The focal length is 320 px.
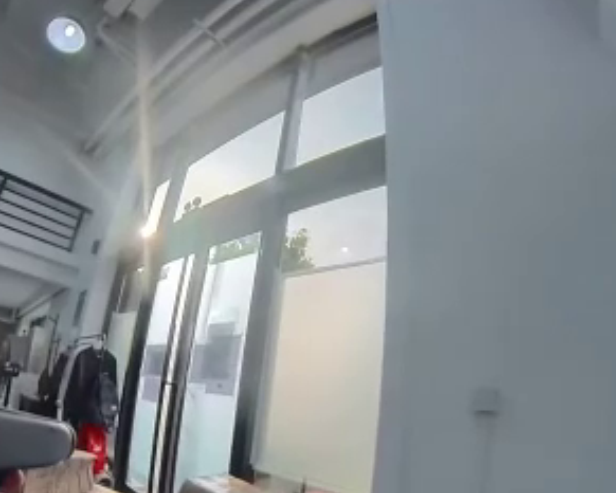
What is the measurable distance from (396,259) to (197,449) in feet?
5.931

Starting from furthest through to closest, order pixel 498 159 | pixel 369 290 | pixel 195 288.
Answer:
pixel 195 288 → pixel 369 290 → pixel 498 159

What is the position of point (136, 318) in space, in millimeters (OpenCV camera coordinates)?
(-1697, 643, 2841)

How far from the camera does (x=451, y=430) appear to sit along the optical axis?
88.2 cm

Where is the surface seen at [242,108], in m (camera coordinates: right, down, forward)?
(-0.694, -1.536, 3.522)

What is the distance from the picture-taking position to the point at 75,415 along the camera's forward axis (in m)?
1.925

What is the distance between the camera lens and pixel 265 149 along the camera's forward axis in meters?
2.825

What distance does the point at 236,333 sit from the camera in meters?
2.063

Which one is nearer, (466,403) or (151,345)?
(466,403)

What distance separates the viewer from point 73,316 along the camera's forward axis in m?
3.349

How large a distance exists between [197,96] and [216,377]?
339.7 centimetres

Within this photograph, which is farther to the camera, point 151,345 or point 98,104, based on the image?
point 98,104

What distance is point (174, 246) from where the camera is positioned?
3010 mm

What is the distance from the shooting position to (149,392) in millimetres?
2324

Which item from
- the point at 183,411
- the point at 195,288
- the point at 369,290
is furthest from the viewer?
the point at 195,288

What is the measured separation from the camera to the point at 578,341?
31.99 inches

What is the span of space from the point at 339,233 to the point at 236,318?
0.904 m

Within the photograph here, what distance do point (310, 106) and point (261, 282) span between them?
163.1 cm

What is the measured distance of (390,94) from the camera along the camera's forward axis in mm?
1793

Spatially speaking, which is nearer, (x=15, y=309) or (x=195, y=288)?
(x=195, y=288)

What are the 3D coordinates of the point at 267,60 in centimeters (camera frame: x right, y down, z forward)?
(-40.1, -202.5, 338.7)

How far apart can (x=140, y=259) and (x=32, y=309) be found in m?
2.211

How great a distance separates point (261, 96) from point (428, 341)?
3157 mm
